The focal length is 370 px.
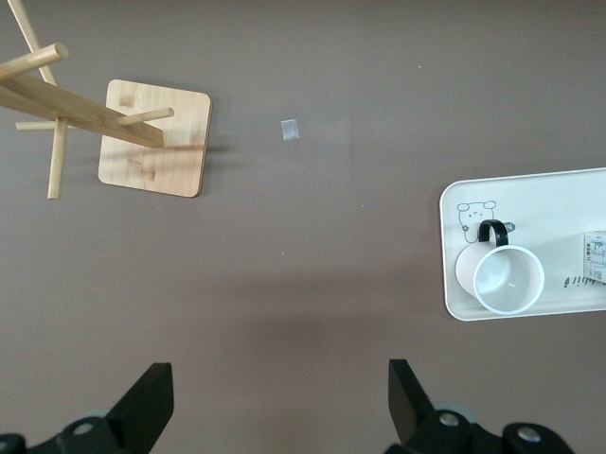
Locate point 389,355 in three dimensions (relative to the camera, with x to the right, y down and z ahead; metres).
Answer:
(0.135, 0.200, 0.591)

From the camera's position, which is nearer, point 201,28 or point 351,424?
point 201,28

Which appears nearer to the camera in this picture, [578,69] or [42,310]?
[578,69]

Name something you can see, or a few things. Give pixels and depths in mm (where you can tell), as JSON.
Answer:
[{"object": "milk", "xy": [595, 258]}, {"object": "cup", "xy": [507, 278], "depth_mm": 569}]

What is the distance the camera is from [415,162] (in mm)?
562

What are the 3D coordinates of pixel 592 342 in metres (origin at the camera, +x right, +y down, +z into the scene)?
(0.454, 0.177, 0.577)

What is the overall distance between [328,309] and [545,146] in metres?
0.418

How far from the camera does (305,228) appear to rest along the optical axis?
577mm

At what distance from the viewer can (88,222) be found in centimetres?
59.1

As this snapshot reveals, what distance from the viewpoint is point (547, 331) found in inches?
22.75

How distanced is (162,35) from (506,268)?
0.643 m

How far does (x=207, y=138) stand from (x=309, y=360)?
39.0 cm

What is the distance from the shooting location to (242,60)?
1.831ft

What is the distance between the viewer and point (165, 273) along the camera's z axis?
59.3cm

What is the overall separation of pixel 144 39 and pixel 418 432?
64.4cm

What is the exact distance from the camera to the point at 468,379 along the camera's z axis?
59.0 centimetres

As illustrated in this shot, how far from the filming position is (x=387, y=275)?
0.579 m
